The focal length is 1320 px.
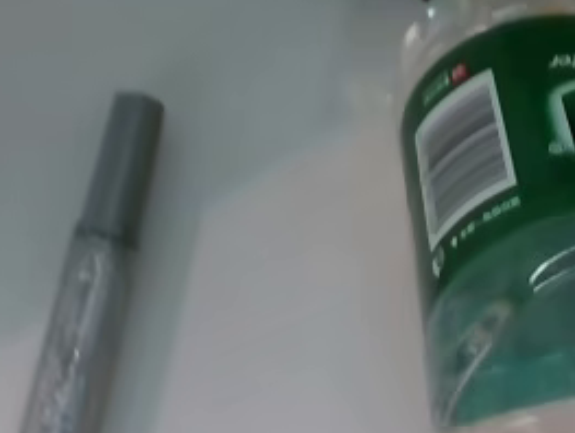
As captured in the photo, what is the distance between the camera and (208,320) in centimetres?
28.8

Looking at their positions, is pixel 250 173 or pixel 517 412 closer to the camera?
pixel 517 412

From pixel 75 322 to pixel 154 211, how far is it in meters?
0.032

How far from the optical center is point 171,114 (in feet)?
0.988

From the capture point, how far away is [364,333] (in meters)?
0.290

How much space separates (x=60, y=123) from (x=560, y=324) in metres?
0.138

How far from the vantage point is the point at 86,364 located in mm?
274

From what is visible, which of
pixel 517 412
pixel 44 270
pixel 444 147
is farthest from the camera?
pixel 44 270

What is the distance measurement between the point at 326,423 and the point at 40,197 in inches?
3.10

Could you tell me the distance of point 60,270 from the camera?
11.35 inches

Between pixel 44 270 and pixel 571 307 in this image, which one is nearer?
pixel 571 307

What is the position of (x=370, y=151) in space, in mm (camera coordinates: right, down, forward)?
(19, -15, 303)

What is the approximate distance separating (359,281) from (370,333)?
12 mm

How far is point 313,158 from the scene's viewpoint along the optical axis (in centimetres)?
30.1

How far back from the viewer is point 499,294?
212 millimetres

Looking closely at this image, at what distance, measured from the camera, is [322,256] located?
29.4 centimetres

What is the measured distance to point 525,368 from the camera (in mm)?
203

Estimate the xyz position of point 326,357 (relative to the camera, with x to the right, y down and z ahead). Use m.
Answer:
(0.009, 0.030, 0.288)

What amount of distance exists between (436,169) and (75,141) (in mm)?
95

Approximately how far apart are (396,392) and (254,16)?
9.4 cm

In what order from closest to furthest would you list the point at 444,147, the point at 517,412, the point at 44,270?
the point at 517,412 → the point at 444,147 → the point at 44,270

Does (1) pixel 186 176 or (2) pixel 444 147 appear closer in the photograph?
(2) pixel 444 147

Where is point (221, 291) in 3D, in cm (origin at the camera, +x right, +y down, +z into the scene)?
(-1.4, 1.6, 29.0)
